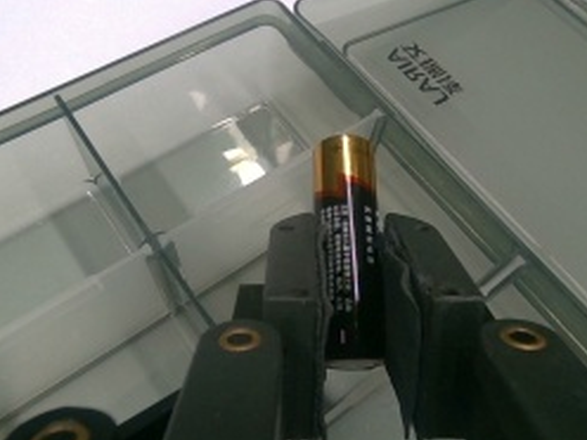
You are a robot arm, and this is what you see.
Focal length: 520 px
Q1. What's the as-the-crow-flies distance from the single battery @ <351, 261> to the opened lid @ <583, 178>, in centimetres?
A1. 11.8cm

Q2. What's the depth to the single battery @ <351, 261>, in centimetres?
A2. The depth is 9.1cm.

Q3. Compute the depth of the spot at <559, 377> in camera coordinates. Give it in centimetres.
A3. The spot at <559, 377> sits about 6.0cm away.

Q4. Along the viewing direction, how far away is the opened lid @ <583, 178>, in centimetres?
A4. Looks like 16.9cm.

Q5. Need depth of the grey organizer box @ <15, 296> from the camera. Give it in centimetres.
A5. Around 14.3cm.

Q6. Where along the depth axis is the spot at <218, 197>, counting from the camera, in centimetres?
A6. That's 16.2cm.

